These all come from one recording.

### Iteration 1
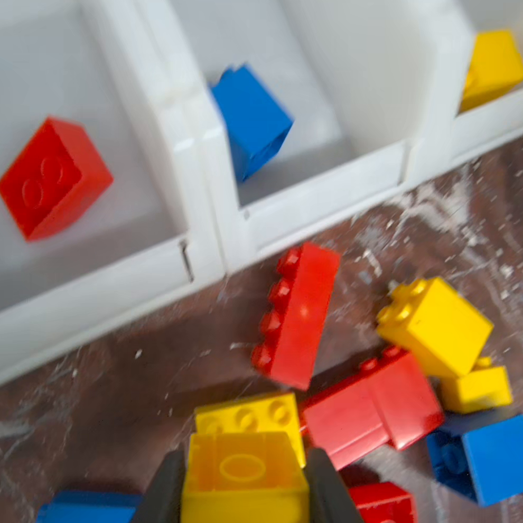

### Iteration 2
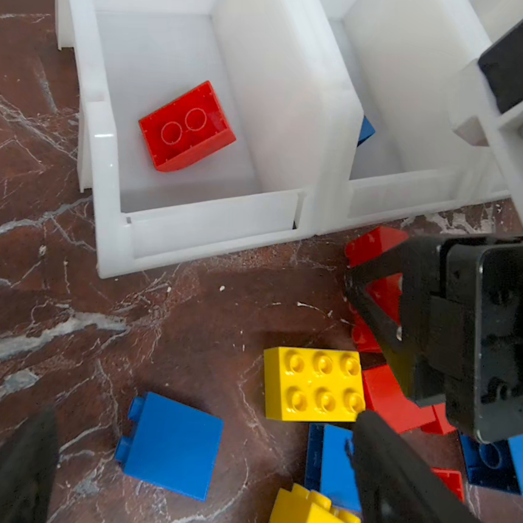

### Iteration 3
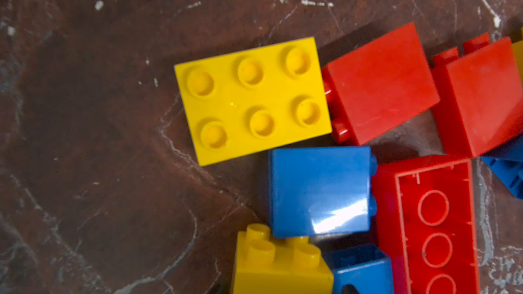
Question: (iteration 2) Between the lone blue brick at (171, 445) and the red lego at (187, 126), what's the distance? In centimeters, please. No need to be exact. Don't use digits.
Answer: Fifteen centimetres.

